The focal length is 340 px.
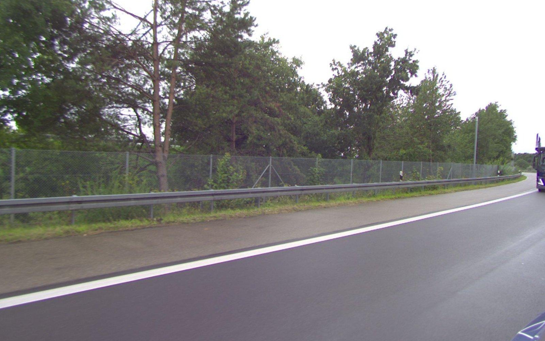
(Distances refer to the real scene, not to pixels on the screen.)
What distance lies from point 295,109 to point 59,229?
833 inches

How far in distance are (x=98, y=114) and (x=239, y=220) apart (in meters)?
7.65

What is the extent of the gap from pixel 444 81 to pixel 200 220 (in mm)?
32063

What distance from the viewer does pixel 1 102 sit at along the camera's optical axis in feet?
36.0

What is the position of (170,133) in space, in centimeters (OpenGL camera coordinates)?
(-508, 179, -1663)

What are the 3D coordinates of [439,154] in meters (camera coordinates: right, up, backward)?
(17.76, 1.60, -36.97)

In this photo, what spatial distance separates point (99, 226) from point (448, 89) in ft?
110

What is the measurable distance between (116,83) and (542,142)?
28965 mm

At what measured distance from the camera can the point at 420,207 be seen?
42.7 feet

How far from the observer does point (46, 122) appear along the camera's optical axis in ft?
38.5

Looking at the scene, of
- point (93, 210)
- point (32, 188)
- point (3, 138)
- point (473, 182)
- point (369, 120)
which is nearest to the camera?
point (93, 210)

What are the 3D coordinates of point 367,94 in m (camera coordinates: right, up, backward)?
(6.55, 5.04, -23.63)

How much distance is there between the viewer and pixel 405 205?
13992mm

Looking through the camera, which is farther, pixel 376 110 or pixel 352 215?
pixel 376 110

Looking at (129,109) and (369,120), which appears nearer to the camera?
(129,109)

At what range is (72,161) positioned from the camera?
13.5m

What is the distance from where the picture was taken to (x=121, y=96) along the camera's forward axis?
13672 millimetres

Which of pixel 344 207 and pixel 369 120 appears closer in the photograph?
pixel 344 207

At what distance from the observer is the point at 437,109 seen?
3304cm

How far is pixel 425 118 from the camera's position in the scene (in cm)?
3222

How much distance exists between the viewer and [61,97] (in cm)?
1115

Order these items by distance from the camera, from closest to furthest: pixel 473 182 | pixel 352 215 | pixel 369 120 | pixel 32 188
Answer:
pixel 352 215
pixel 32 188
pixel 369 120
pixel 473 182

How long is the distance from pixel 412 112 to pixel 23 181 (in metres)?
30.6
